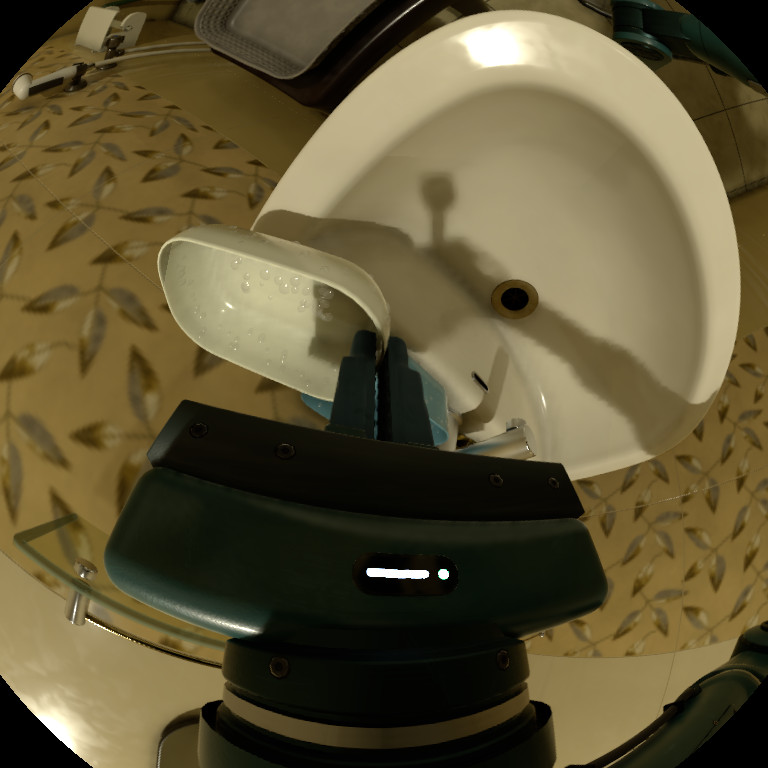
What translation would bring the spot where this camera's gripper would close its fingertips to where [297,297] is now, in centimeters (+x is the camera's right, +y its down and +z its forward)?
(-4.5, -3.1, 0.3)

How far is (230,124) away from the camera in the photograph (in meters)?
0.328

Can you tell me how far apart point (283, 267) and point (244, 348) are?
9.1 cm

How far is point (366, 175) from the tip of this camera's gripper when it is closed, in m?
0.124

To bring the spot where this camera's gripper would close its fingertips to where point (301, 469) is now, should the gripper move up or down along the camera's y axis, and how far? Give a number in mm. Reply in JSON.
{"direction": "down", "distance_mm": 35}

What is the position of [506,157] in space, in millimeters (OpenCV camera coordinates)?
(111, -204, 189)

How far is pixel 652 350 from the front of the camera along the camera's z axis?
26.7 cm

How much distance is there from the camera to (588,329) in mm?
353

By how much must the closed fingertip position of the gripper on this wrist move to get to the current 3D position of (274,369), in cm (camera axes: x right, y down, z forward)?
(-6.4, 0.9, 1.9)

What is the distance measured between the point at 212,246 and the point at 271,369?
87 millimetres

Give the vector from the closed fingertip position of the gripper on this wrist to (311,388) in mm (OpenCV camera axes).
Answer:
(-40, 21, 20)

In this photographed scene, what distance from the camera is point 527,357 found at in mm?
440

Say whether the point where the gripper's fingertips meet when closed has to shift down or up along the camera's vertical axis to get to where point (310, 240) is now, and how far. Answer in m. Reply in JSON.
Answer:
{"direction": "up", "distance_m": 0.099}

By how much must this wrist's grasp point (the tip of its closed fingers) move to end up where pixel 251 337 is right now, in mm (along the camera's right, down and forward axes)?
(-82, -12, 22)

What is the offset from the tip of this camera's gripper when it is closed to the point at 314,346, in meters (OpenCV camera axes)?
(-0.040, -0.006, 0.027)

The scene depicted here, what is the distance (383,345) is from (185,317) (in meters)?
0.133

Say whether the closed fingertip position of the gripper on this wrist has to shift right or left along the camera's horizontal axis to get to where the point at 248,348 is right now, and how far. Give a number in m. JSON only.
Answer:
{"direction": "left", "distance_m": 0.083}

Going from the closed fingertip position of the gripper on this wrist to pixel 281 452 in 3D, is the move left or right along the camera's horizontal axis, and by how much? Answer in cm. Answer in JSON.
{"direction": "left", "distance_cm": 1.8}

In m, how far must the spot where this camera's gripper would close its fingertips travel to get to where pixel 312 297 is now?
0.047

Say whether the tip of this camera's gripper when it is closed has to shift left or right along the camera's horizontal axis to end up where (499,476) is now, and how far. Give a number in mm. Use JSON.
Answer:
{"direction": "right", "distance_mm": 33}
